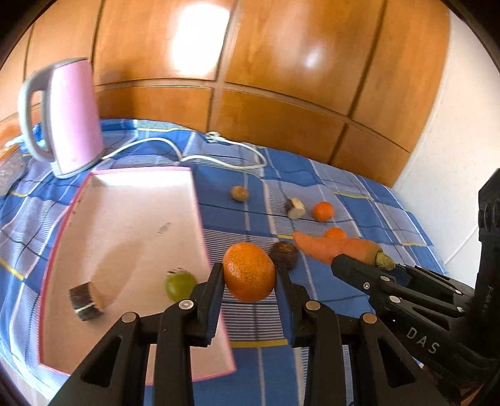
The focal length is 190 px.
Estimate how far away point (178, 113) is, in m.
0.425
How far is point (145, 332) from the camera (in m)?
0.063
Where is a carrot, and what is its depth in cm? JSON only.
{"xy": [323, 250], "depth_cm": 16.1}
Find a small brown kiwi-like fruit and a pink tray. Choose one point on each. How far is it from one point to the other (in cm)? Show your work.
Small brown kiwi-like fruit: at (283, 253), depth ≈ 23.2 cm
Pink tray: at (131, 224), depth ≈ 22.5 cm
Difference in the image plane ≈ 20.5 cm
Depth difference = 23.2 − 22.5 = 0.7 cm
Straight-line distance = √(difference in the image plane² + depth difference²) = √(20.5² + 0.7²) = 20.5 cm
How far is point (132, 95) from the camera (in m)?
0.361
